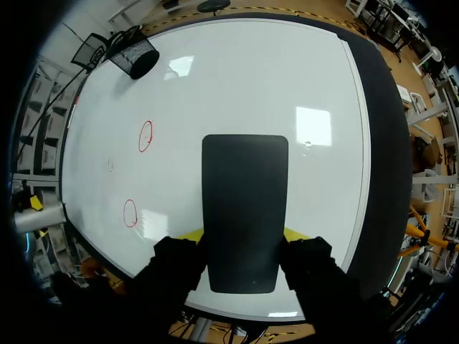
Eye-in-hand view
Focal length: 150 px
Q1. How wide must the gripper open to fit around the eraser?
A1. 1.9 inches

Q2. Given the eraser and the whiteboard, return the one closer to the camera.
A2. the eraser

